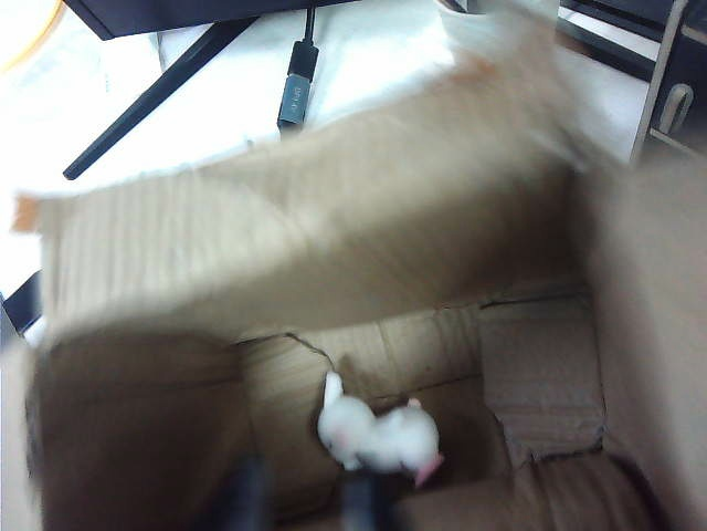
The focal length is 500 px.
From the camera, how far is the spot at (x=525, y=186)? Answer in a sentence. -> Judging by eye, the spot at (x=525, y=186) is 6.1 inches from the camera.
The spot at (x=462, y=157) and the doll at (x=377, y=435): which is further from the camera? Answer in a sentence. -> Looking at the spot at (x=462, y=157) and the doll at (x=377, y=435), the one further back is the doll at (x=377, y=435).
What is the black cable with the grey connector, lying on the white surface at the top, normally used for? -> connecting electronic devices
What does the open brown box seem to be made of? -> cardboard
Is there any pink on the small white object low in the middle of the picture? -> Yes, the small white object has some pink on it.
